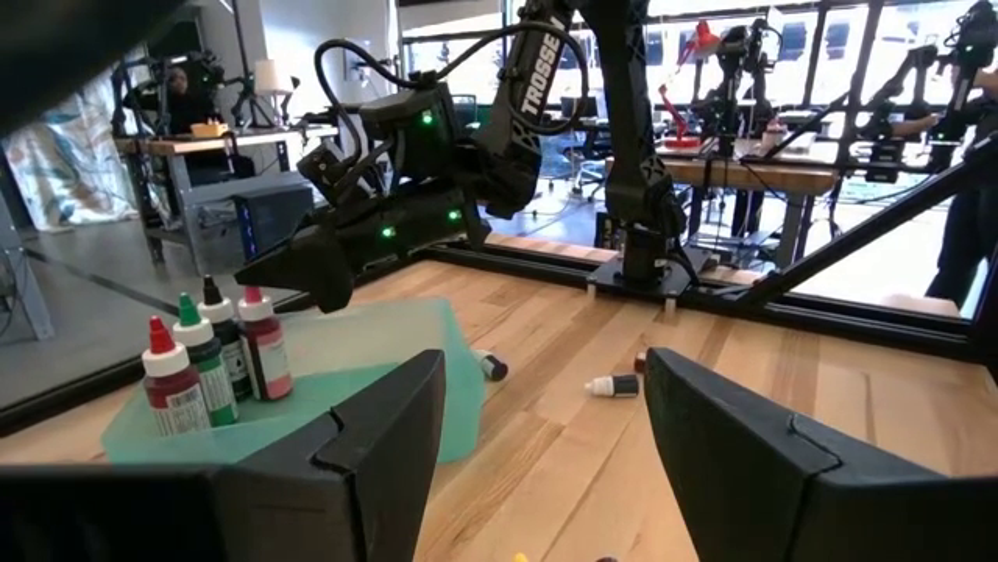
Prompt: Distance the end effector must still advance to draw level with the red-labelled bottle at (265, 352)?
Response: 0.304 meters

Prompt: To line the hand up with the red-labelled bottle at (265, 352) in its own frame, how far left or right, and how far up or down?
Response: left by 0.222 meters / down by 0.153 meters

